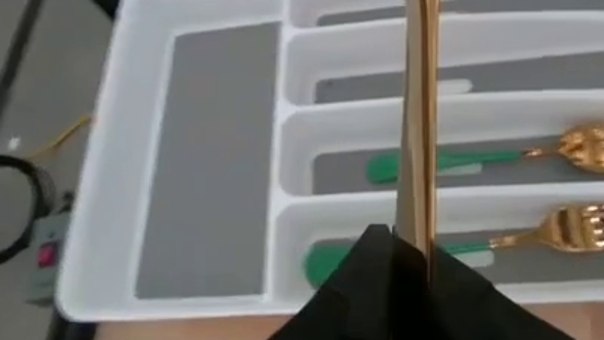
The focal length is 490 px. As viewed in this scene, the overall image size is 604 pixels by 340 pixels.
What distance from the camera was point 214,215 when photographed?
0.329 m

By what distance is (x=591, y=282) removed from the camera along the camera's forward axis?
0.242 m

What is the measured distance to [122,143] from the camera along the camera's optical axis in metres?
0.343

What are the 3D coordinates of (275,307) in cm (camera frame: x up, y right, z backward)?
(-6.9, -1.3, -25.0)

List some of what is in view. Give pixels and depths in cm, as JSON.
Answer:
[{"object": "spoon", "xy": [576, 148], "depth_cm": 27.7}, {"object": "fork", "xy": [576, 229], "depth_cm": 24.5}]

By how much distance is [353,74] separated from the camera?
34.4 cm

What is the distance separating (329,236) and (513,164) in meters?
0.122

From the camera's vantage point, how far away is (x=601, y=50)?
30.3 cm

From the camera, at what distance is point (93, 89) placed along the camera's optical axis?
5.221 feet

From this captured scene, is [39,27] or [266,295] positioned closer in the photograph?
[266,295]

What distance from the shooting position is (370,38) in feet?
1.065

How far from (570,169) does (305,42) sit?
18.6cm

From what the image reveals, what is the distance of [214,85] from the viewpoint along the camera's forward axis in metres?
0.372

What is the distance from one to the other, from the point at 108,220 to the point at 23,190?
4.353 ft

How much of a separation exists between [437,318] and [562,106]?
265 mm

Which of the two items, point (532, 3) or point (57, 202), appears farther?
point (57, 202)

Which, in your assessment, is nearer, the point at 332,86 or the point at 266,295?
the point at 266,295

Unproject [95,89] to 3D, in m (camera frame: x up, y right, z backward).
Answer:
(0.253, -0.641, -1.590)
